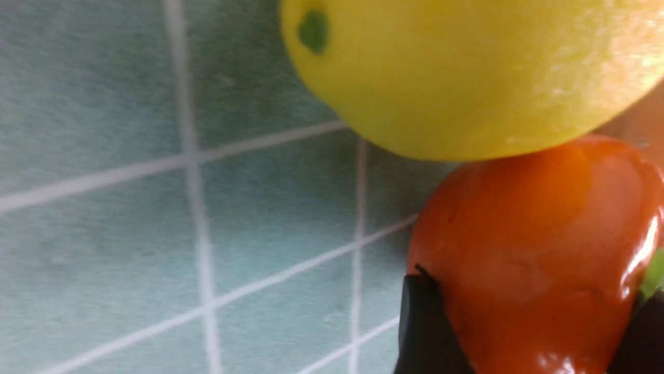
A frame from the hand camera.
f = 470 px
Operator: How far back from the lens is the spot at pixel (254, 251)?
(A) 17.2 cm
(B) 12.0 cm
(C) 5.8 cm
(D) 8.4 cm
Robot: (B) 12.0 cm
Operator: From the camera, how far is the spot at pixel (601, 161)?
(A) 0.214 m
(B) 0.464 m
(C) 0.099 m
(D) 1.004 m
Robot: (C) 0.099 m
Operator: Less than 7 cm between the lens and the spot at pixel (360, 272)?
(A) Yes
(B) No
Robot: (B) No
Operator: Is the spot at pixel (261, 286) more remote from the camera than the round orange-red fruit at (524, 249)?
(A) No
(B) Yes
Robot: (B) Yes
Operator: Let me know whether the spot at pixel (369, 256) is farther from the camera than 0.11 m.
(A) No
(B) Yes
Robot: (B) Yes
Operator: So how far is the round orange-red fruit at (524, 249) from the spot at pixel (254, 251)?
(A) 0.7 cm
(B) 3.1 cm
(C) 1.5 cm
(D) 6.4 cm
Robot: (D) 6.4 cm
